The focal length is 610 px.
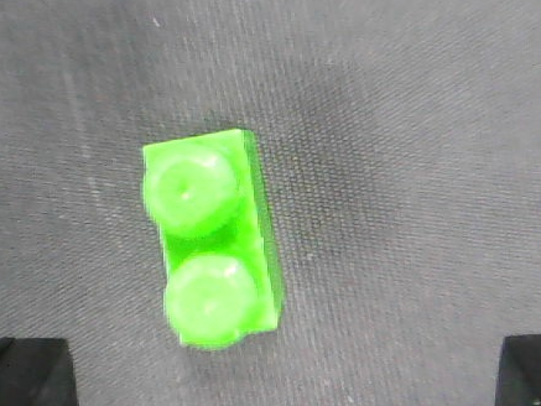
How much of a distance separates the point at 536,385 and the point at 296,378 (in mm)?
132

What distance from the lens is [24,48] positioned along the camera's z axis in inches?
8.60

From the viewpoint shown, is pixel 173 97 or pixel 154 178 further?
pixel 173 97

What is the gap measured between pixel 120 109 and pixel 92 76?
0.051 ft

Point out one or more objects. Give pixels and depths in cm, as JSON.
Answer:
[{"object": "belt", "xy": [493, 118], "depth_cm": 20.9}, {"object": "green block", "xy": [211, 243], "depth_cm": 16.3}]

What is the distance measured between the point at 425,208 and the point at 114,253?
110 mm

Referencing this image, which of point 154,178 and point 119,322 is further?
point 119,322

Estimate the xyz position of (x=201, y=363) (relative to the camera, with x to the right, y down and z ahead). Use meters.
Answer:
(-0.024, 0.057, 0.216)

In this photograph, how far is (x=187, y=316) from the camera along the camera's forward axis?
0.149 metres

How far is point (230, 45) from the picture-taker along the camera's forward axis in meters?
0.213

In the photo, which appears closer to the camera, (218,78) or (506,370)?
(506,370)

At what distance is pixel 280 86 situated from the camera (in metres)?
0.213

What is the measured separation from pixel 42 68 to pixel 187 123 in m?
0.055

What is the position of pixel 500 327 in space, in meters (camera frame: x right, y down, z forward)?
(0.079, 0.043, 0.210)

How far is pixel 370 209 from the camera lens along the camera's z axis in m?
0.212

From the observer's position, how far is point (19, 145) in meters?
0.219

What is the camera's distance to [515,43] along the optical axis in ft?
0.680

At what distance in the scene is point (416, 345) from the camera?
0.212 m
